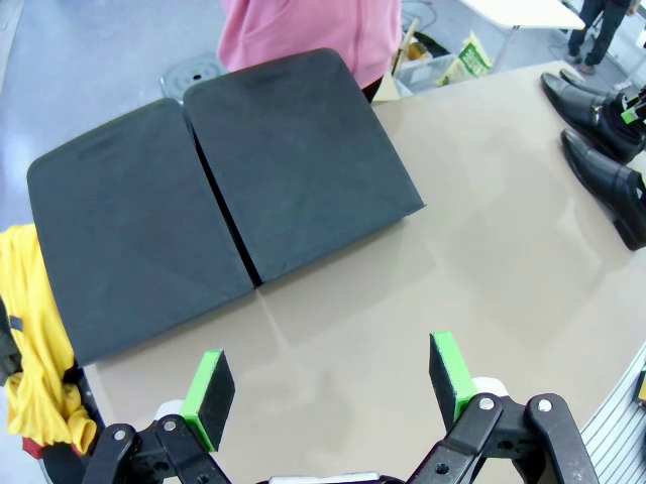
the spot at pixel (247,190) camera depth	39 centimetres.
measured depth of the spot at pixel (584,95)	59 centimetres.
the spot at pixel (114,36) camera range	193 centimetres.
